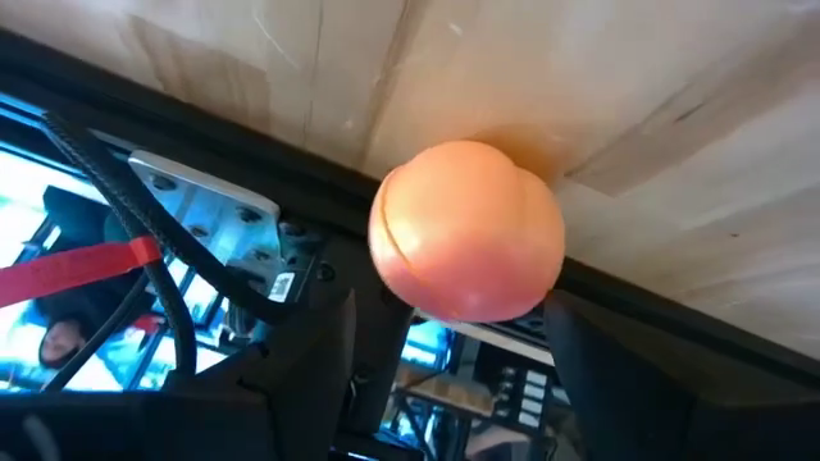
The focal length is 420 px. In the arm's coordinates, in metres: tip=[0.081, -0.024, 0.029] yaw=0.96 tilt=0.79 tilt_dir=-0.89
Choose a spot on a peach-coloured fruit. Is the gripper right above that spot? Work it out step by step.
Peach-coloured fruit: pixel (468, 231)
Going straight down, the gripper lands at: (486, 165)
Gap right in the image ≈ 0.000 m
Gap up in the image ≈ 0.023 m (as if seen from straight overhead; perspective puts the point's pixel below the landing spot)
Image right, in the arm's axes = (cos(yaw), sin(yaw)) = (cos(0.96), sin(0.96)) = (0.574, 0.819)
Image up, in the arm's axes = (-sin(yaw), cos(yaw)) = (-0.819, 0.574)
Move = gap right * image right + gap up * image up = 0.000 * (0.574, 0.819) + 0.023 * (-0.819, 0.574) = (-0.019, 0.013) m
Goal = tip + move = (0.081, -0.024) + (-0.019, 0.013) = (0.062, -0.011) m
Length of the move = sqrt((-0.019)^2 + 0.013^2) = 0.023 m
Lined up (within 0.02 m)? 0.023 >= 0.02, so no
